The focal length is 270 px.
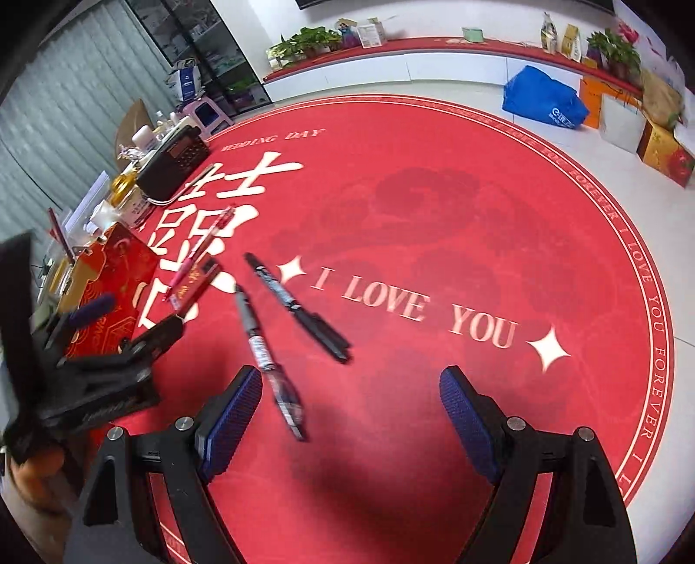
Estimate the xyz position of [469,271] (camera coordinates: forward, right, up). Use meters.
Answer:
(0.163, 0.079, 0.016)

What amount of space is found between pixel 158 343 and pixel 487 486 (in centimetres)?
20.6

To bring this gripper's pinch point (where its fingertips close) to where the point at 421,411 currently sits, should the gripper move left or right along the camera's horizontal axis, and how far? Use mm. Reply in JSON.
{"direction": "right", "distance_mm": 38}

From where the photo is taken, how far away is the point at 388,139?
0.261 metres

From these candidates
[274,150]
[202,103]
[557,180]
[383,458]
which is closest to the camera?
[383,458]

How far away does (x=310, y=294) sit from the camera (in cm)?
19.4

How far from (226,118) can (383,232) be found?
8.285 feet

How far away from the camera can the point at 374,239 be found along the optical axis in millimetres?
200

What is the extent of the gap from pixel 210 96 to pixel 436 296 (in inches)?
105.65

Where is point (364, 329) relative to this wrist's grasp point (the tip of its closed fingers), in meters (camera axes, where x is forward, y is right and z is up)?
(0.039, 0.008, 0.015)

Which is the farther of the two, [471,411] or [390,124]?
[390,124]

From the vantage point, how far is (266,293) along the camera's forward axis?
20.9 centimetres

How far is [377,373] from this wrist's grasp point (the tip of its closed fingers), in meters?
0.030

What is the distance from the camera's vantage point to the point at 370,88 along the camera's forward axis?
126.0 cm

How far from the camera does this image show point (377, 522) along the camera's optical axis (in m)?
0.110

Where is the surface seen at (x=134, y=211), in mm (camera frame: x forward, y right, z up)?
(388, -435, 173)

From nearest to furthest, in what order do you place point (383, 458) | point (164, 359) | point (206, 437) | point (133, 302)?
point (206, 437)
point (383, 458)
point (164, 359)
point (133, 302)

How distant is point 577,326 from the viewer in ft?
0.400

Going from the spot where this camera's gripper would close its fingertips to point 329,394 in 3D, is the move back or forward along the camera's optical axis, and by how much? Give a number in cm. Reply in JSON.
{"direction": "forward", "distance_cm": 2.7}

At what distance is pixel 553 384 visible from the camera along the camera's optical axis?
0.114 metres

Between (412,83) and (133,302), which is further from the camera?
(412,83)

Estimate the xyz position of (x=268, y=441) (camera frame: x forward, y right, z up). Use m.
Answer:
(0.152, -0.054, -0.095)

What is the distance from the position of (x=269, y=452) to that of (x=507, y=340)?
16.4 centimetres

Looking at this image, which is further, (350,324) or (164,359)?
(164,359)

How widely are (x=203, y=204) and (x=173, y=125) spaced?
28.3 centimetres

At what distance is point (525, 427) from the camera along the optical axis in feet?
0.216

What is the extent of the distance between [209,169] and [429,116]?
37.2 cm
